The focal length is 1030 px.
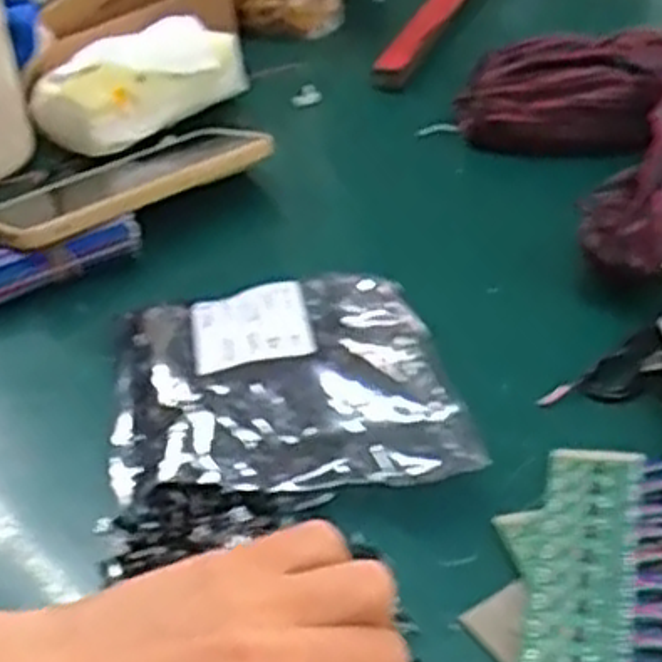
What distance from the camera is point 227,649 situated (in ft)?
0.875

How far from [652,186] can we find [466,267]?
0.494 ft

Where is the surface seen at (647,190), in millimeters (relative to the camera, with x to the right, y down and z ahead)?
(152, -68, 501)

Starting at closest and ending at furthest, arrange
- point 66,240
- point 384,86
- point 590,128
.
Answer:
point 66,240
point 590,128
point 384,86

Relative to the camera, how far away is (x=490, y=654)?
0.352 m

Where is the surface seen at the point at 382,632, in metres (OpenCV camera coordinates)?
(0.015, 0.085, 0.293)

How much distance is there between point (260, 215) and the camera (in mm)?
620

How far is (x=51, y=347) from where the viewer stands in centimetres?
52.3

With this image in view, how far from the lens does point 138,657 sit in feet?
0.878

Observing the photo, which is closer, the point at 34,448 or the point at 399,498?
the point at 399,498

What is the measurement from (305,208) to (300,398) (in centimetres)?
23.1

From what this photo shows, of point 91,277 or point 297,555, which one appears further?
point 91,277

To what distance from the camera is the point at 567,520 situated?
1.259ft

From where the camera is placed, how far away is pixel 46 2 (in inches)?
27.72

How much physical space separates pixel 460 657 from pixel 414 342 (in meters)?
0.167

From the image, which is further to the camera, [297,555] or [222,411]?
[222,411]

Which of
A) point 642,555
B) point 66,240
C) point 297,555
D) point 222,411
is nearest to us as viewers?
point 297,555

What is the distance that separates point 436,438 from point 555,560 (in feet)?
0.237

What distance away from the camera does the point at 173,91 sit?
0.660 metres

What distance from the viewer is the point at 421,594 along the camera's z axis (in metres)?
0.375

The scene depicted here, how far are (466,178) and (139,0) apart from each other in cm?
29.3

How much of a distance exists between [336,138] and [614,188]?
0.710 feet

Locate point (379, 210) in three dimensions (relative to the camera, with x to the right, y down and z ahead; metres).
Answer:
(0.030, -0.075, 0.641)
